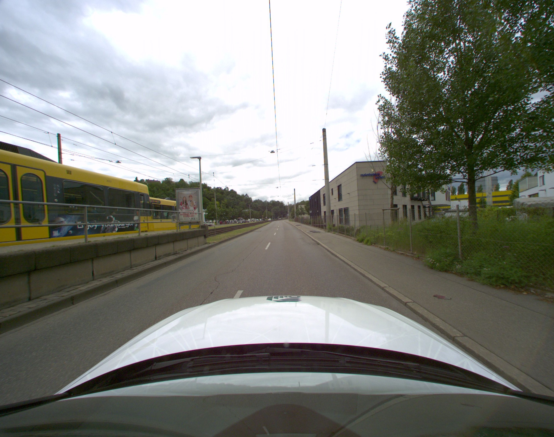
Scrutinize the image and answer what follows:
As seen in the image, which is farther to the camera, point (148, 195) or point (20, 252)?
point (148, 195)

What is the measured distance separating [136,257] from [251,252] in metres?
4.47

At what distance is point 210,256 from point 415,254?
25.1ft

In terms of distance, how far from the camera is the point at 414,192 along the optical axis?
7.67m

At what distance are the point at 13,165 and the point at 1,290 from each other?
423 cm

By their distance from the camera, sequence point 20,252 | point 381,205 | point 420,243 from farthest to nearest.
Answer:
1. point 381,205
2. point 420,243
3. point 20,252

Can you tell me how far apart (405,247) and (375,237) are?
7.94ft

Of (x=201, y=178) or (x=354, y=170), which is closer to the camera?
(x=201, y=178)

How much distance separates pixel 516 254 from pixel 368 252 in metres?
4.10

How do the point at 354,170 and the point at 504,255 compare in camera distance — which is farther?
the point at 354,170

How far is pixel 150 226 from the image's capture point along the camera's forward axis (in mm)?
11114

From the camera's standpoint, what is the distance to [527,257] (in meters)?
4.18

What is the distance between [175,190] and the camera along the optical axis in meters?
11.7

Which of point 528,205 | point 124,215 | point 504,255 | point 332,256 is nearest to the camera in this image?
point 504,255

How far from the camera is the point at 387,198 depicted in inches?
915

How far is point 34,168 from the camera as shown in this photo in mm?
6010

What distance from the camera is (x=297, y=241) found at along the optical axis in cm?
1365

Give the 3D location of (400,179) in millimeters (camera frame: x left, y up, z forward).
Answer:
(-4215, 1297, 7280)

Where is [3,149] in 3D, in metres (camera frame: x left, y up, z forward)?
(7.66, 1.85, 5.74)

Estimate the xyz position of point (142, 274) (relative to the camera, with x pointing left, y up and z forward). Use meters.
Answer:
(3.88, -1.57, 5.81)

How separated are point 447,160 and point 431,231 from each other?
2246mm

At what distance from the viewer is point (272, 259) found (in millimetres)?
7787

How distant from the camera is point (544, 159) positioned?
234 inches
